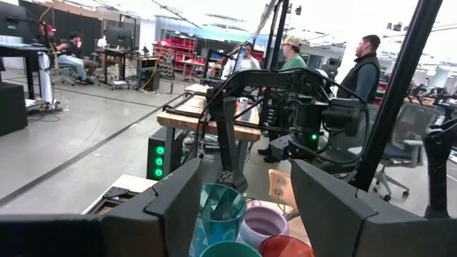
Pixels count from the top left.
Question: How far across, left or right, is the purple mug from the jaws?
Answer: 51 mm right to line up with the purple mug.

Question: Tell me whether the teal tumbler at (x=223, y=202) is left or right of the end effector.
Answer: The teal tumbler at (x=223, y=202)? left.

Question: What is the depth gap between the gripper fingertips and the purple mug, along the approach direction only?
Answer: Roughly 235 mm.

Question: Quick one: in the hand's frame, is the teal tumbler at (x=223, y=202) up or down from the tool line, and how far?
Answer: Moving 180 mm down aligns it.

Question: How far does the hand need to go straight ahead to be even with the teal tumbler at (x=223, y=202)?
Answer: Roughly 213 mm.

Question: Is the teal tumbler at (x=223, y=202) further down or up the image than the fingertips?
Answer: The teal tumbler at (x=223, y=202) is further down in the image.

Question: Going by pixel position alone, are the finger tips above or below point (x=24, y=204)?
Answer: The finger tips appear above point (x=24, y=204) in the photo.

